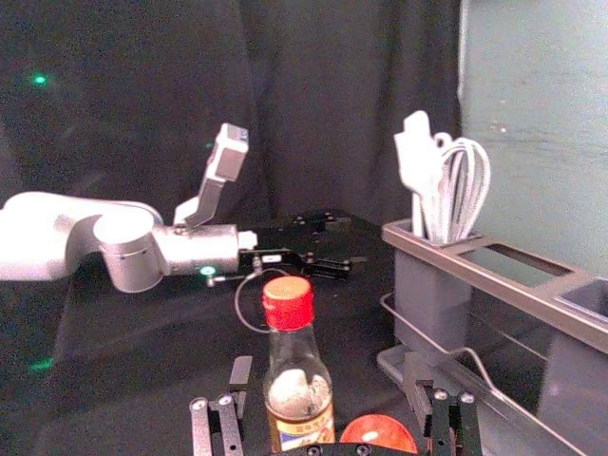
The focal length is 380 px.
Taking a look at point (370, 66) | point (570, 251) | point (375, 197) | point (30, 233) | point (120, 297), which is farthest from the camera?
point (375, 197)

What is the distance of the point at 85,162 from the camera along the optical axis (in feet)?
2.388

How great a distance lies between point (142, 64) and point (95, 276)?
0.402 m

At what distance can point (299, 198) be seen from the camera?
3.038 feet

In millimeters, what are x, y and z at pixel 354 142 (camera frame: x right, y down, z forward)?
(126, -212, 912)

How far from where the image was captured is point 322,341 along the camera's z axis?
0.453 m

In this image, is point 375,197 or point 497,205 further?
point 375,197

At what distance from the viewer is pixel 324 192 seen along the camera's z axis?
0.940m

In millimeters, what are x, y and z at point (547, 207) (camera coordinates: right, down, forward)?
(515, -45, 782)

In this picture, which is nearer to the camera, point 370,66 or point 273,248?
point 273,248

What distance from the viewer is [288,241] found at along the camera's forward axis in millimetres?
450

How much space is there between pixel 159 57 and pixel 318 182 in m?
0.437

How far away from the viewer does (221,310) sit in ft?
1.726

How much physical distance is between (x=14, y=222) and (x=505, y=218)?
0.919 m

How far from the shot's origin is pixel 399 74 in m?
0.878

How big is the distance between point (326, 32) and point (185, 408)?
0.759 m

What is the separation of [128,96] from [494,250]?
0.691m

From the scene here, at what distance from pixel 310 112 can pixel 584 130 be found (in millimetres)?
540

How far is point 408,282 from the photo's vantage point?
1.131 ft

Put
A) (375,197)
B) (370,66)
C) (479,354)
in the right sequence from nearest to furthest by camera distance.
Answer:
(479,354), (370,66), (375,197)

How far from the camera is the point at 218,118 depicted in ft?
2.539

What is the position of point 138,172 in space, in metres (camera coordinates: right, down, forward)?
(-0.338, -0.116, 0.763)
